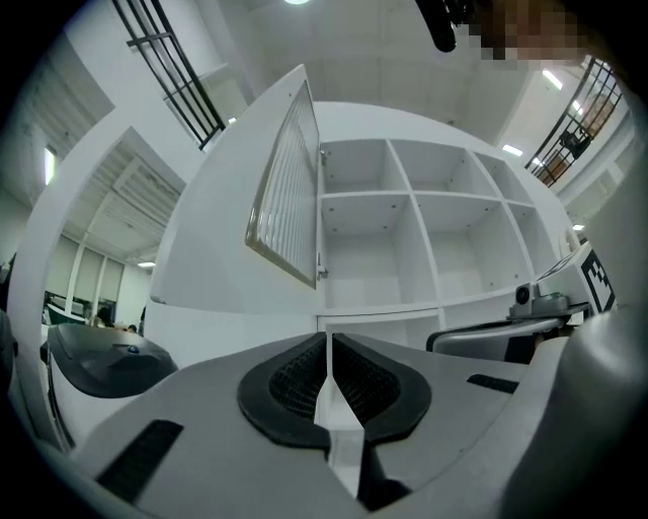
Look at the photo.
**Question:** Quick one: the point at (x=458, y=238) or the point at (x=279, y=311), which is farther out from the camera?
**Answer:** the point at (x=458, y=238)

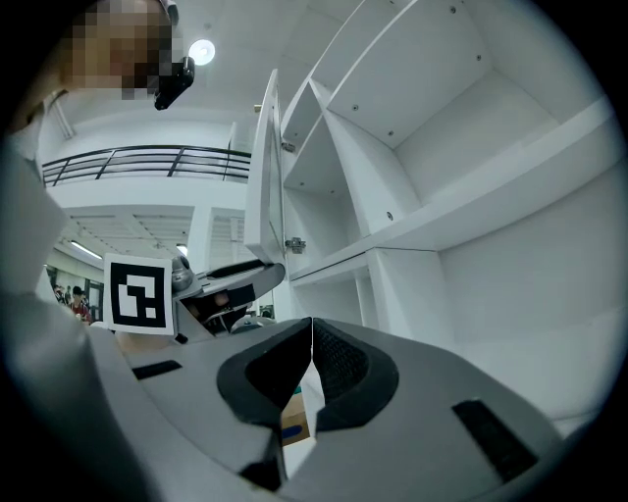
**Question:** Quick one: the point at (x=327, y=199) or the point at (x=300, y=255), which is farther out from the camera?
**Answer:** the point at (x=327, y=199)

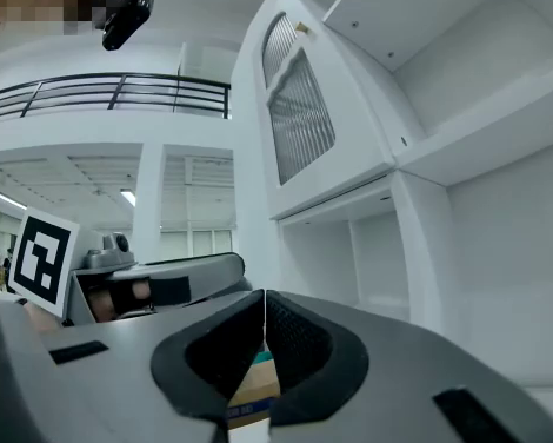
**Question:** Quick one: the point at (x=102, y=198) or the point at (x=390, y=210), which is farther out from the camera?
**Answer:** the point at (x=102, y=198)

